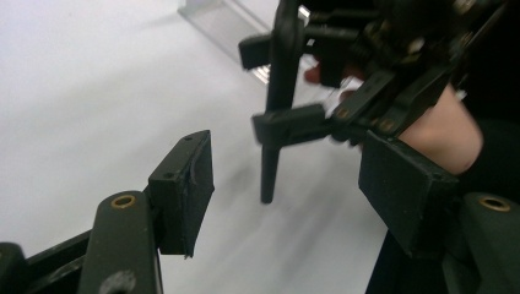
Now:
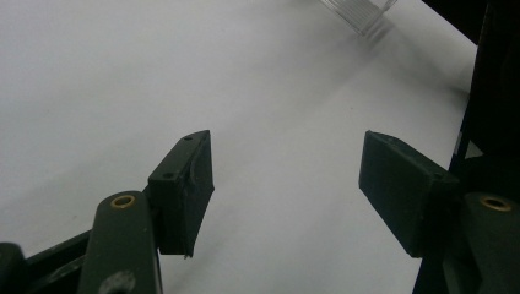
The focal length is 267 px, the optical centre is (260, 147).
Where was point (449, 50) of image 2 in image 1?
hidden
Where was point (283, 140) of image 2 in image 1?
[220, 255]
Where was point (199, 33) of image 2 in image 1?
[149, 152]
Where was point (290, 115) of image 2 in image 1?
[228, 227]
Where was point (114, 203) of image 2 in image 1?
on the gripper
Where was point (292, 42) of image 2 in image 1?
[238, 144]
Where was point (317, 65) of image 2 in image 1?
[260, 166]
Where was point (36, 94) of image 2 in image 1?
out of view
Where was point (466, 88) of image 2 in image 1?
hidden
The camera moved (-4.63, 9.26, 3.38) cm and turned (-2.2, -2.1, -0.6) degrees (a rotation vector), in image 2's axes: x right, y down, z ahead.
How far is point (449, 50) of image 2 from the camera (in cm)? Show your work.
Same point in image 1: hidden, so can't triangulate
Depth ~ 40.4 cm
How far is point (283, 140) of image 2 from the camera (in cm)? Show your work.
Same point in image 1: (220, 255)
Lens distortion: small
With the camera's turn undone = (220, 255) rotated by (2.2, 2.1, 0.6) degrees = (229, 242)
Shift in y = 242 - 140 = 102 px
Pixels from centre = 242 - 147 = 95 px
Depth = (focal length * move down - pixels from centre * move ahead) / shift = (267 * 9.26 - 95 * 3.38) / 102 = (2472.42 - 321.1) / 102 = 2151.32 / 102 = 21.1 cm
